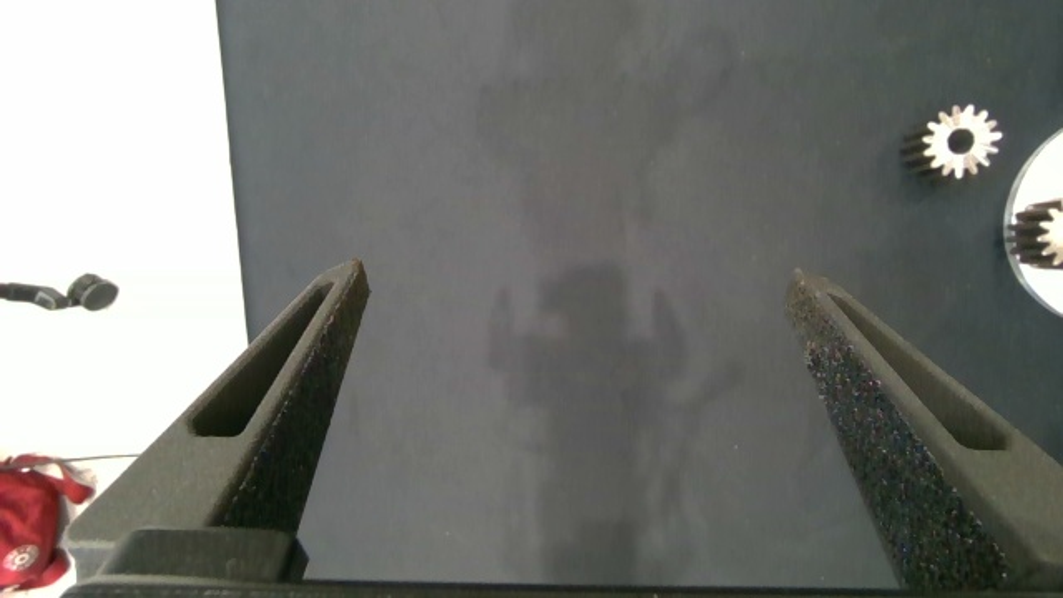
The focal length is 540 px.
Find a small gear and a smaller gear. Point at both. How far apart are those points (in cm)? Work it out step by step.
Small gear: pixel (950, 147), depth ≈ 32.4 cm
Smaller gear: pixel (1035, 240), depth ≈ 31.5 cm
Difference in the image plane ≈ 7.1 cm
Depth difference = 32.4 - 31.5 = 0.9 cm
Total distance = sqrt(difference in the image plane^2 + depth difference^2) = sqrt(7.1^2 + 0.9^2) = 7.2 cm
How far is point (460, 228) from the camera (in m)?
0.379
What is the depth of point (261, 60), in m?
0.384
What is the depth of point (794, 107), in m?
0.347
